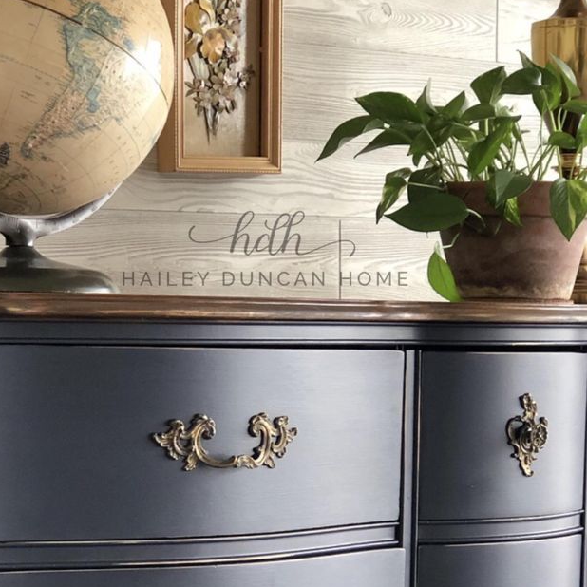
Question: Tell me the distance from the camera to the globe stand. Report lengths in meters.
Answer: 1.9

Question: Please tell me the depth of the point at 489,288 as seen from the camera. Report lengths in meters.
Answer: 2.1

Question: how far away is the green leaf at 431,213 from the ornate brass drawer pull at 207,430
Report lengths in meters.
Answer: 0.4

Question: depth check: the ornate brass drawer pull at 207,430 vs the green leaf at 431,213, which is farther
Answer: green leaf

